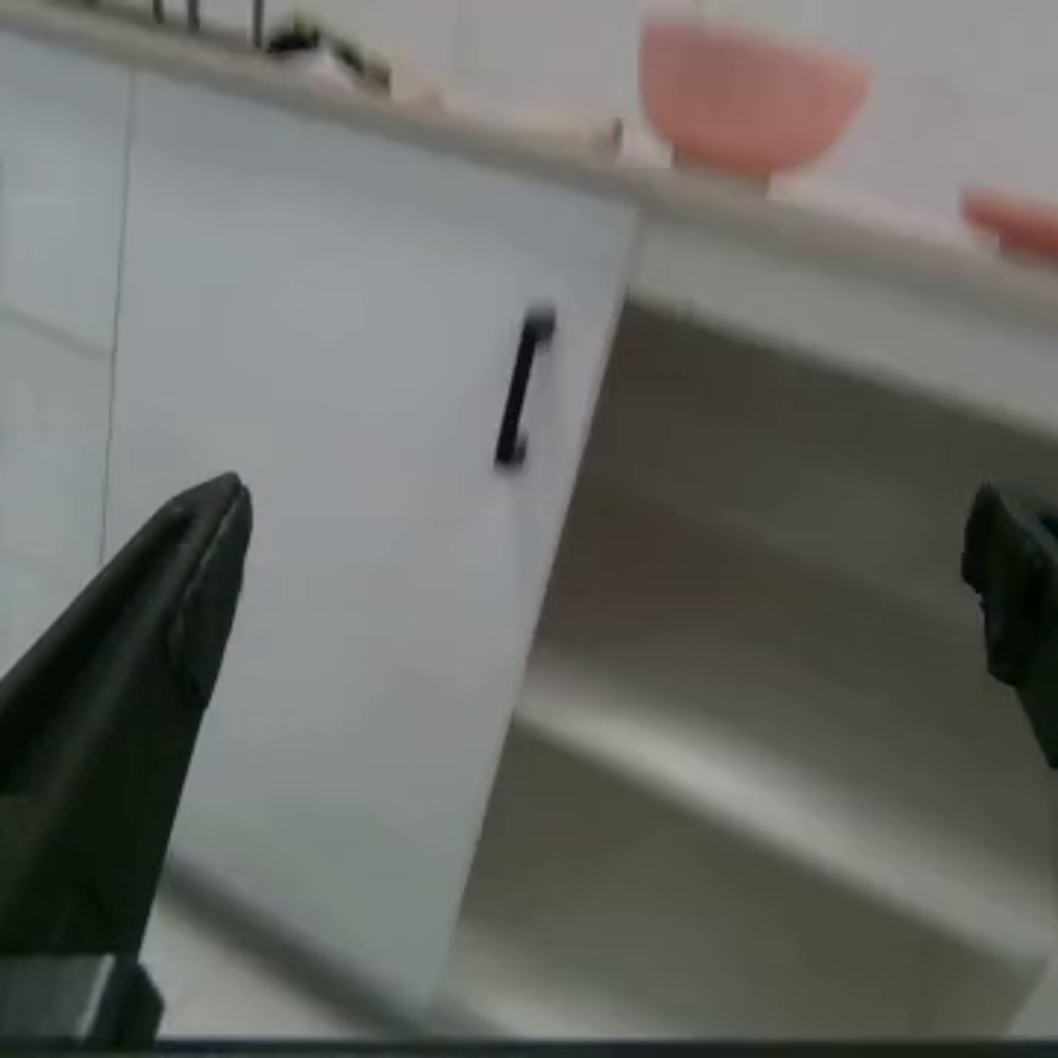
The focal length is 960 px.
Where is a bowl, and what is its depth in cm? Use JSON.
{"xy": [750, 98], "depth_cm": 54.3}
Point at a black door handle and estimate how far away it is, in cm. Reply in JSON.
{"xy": [536, 333], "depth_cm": 56.7}
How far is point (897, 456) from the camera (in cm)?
95.0
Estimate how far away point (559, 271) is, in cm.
56.4
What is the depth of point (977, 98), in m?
0.961
